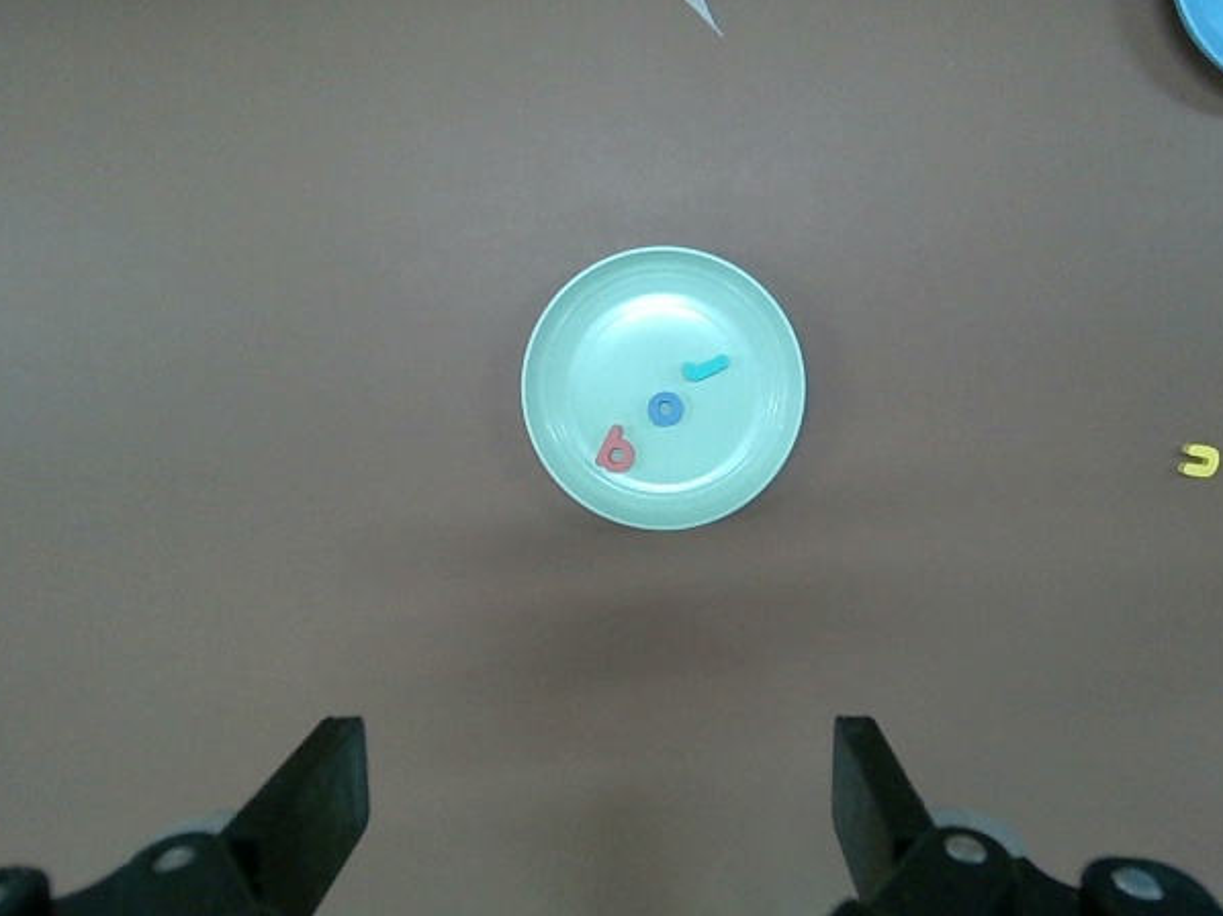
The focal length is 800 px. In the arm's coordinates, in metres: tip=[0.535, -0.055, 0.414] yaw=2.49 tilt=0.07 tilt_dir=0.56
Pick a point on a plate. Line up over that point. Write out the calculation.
Plate: at (661, 362)
Where the gripper would land: (653, 429)
Offset right in the image ≈ 0.006 m
Offset up in the image ≈ 0.048 m
Image right, in the arm's axes = (cos(yaw), sin(yaw)) = (cos(2.49), sin(2.49)) = (-0.795, 0.606)
Image up, in the arm's axes = (-sin(yaw), cos(yaw)) = (-0.606, -0.795)
Move = offset right × image right + offset up × image up = 0.006 × (-0.795, 0.606) + 0.048 × (-0.606, -0.795) = (-0.034, -0.035) m
Goal = tip + move = (0.535, -0.055) + (-0.034, -0.035) = (0.501, -0.090) m
Length of the move = √((-0.034)² + (-0.035)²) = 0.049 m
Lined up to begin with (within 0.02 m)? 0.049 ≥ 0.02, so no
